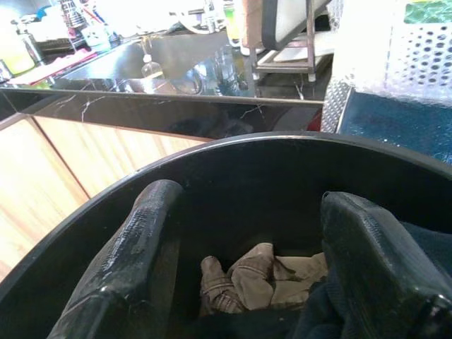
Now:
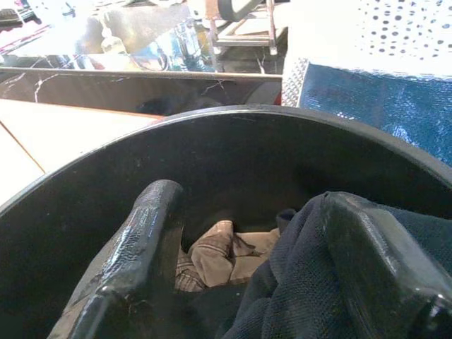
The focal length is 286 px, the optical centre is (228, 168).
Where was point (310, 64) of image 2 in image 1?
[355, 92]
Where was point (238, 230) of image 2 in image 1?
[278, 254]
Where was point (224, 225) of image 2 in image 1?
[265, 248]
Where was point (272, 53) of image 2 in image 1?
[310, 80]
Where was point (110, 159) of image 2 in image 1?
[162, 177]
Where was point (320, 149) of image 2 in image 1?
[371, 176]
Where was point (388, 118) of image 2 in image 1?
[438, 146]
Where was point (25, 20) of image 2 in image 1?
[76, 48]
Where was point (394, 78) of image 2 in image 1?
[445, 108]
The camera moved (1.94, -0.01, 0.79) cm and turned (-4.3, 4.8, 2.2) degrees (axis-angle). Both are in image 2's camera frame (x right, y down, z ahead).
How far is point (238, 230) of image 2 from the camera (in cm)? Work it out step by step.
Match in image 1: (278, 254)
Lens distortion: small
With the camera's turn undone = (278, 254) rotated by (4.3, -4.8, -2.2) degrees = (256, 229)
Parallax in x = 256 - 238 = 18 px
Pixels from centre = 256 - 228 = 28 px
Depth = (focal length * move right - pixels from centre * move ahead) / parallax = (286 * 1.94 - 28 * 0.79) / 18 = (554.84 - 22.12) / 18 = 532.72 / 18 = 29.6 cm
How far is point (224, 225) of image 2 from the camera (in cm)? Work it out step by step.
Match in image 1: (265, 248)
Lens distortion: small
With the camera's turn undone = (265, 248) rotated by (4.3, -4.8, -2.2) degrees = (243, 224)
Parallax in x = 243 - 224 = 19 px
Pixels from centre = 243 - 228 = 15 px
Depth = (focal length * move right - pixels from centre * move ahead) / parallax = (286 * 1.94 - 15 * 0.79) / 19 = (554.84 - 11.85) / 19 = 542.99 / 19 = 28.6 cm
